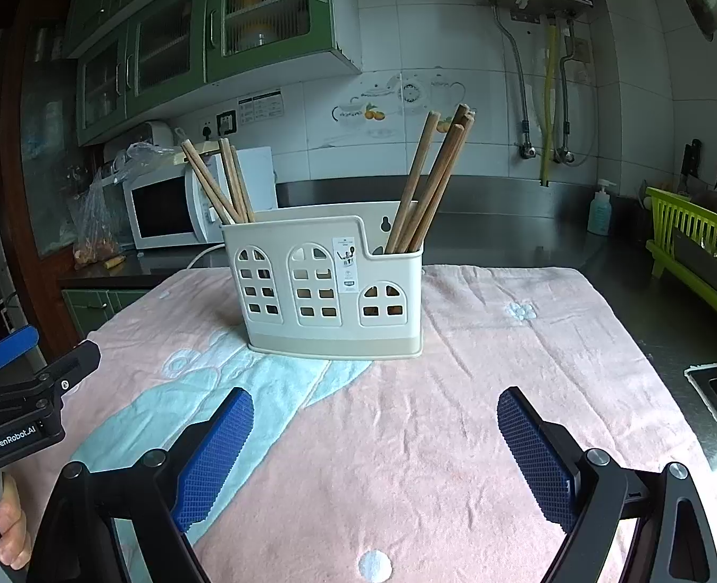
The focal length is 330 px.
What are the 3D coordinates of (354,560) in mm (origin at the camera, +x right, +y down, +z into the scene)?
(-4, 156, 143)

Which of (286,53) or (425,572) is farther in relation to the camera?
(286,53)

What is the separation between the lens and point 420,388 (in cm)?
27.9

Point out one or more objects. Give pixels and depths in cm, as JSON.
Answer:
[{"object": "holder", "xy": [329, 290], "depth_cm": 30.1}]

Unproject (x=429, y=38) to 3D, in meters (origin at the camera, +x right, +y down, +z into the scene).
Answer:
(0.213, -0.805, 0.793)

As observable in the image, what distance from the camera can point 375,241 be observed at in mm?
334

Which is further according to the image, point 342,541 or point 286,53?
point 286,53

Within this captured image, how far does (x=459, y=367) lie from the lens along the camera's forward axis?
299 millimetres

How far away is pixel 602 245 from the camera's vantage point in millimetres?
669

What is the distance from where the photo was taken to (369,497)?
0.186 m

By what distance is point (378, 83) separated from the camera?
0.900 metres

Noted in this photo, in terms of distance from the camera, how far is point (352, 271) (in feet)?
0.950

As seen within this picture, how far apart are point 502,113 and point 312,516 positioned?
1.093 metres

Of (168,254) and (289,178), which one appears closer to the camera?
(168,254)

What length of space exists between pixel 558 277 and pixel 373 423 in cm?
38.6

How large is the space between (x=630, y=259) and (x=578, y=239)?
165 mm

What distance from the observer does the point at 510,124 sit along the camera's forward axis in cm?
86.1

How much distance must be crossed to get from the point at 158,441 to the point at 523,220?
1.018 metres
